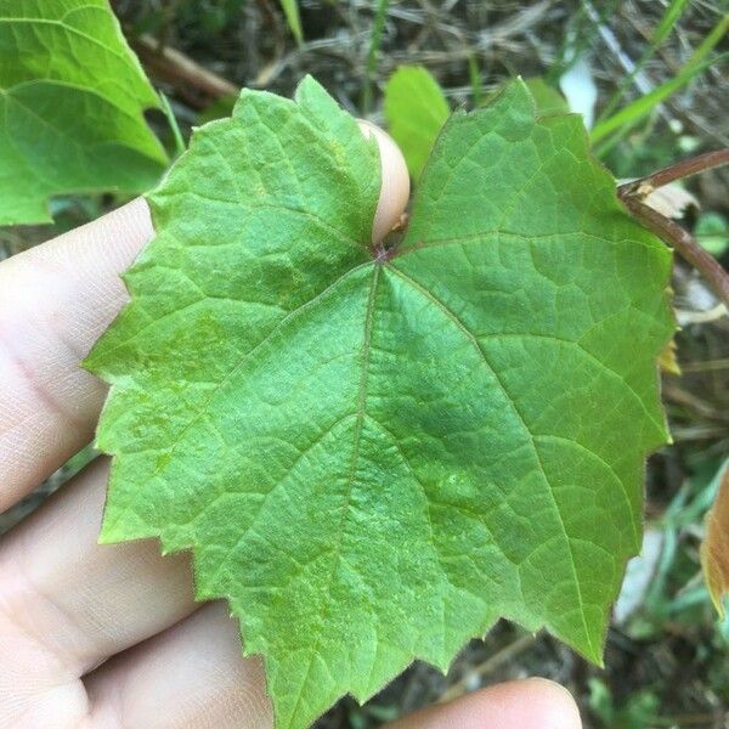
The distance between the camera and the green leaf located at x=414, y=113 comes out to 23 cm.
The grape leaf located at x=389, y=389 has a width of 8 cm.
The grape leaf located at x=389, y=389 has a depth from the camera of 19 cm.
